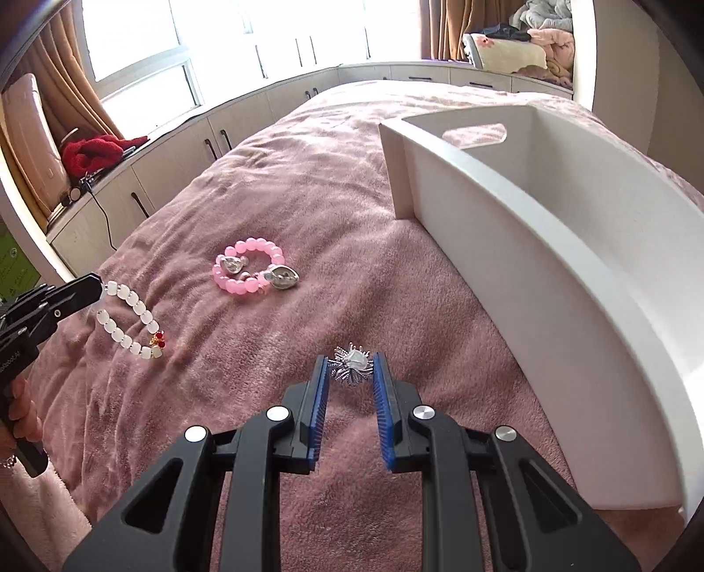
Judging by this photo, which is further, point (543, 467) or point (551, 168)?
point (551, 168)

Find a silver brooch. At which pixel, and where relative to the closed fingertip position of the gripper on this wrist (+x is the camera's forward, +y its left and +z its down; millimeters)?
(352, 364), offset (-12, 1, -4)

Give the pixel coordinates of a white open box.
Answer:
[528, 229]

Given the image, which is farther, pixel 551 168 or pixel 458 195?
pixel 551 168

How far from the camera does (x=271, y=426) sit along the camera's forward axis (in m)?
0.072

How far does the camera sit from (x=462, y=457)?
0.189 ft

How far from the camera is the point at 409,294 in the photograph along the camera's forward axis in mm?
186

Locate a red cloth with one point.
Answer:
(96,152)

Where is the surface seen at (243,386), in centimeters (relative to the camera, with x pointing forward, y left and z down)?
(16.6, 7.3, 6.3)

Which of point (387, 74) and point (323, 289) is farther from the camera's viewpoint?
point (387, 74)

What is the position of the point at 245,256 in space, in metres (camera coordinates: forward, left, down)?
(0.247, 0.103, -0.035)

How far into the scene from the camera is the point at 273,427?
2.82 inches

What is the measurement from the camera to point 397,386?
97 mm

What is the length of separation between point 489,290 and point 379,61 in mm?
1746

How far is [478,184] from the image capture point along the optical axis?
9.9 cm

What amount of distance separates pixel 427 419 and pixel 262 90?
4.370 ft

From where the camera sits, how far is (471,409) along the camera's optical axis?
132 millimetres

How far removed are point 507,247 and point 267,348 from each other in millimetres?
159

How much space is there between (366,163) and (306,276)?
178mm

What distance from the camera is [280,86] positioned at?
0.989 meters
